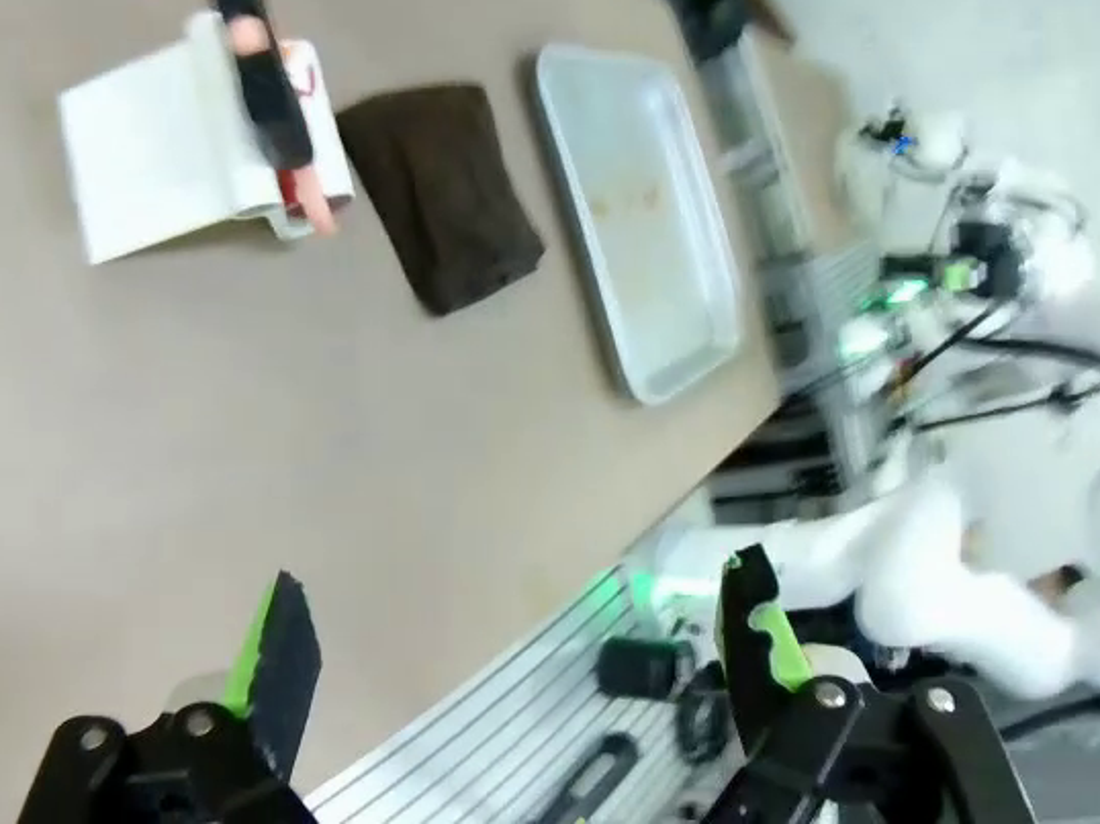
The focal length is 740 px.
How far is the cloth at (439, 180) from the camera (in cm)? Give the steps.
True span ≈ 17.0 cm
Edges: (404, 93), (487, 296)
Apparent span = √((487 - 404)² + (296 - 93)²) = 219 px
Distance from the camera = focal length · true span / apparent span = 740 · 17.0 / 219 = 57.4 cm
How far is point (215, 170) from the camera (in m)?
0.358
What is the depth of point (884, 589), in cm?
68.8
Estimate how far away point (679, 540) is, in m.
0.941
